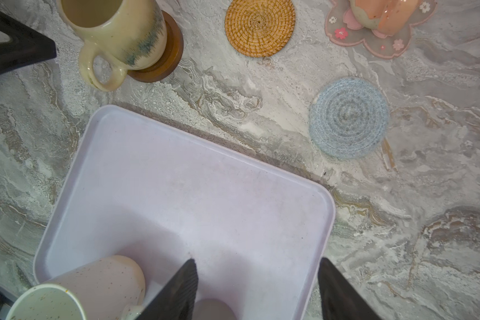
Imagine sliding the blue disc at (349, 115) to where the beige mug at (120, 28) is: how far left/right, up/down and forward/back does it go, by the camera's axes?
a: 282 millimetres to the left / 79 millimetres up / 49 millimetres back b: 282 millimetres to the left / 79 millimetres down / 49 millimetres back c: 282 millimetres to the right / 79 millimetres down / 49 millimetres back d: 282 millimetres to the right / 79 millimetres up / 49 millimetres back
a
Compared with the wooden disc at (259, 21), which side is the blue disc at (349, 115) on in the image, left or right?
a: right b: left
a
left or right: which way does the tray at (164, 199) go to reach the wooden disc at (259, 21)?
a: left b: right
b
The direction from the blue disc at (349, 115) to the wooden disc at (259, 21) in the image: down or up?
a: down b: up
b
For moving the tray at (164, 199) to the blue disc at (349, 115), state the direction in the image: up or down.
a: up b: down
a
